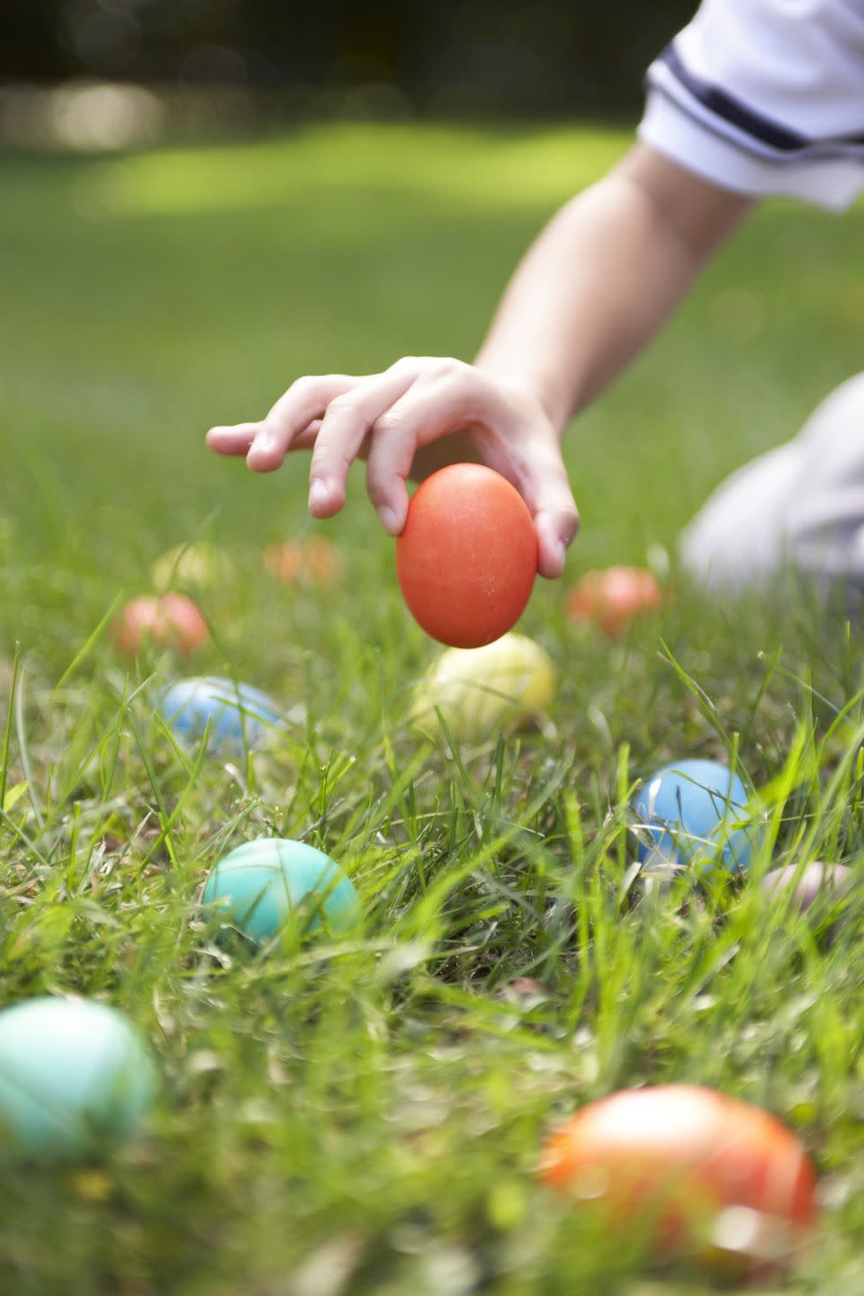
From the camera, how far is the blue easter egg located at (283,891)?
59.0 centimetres.
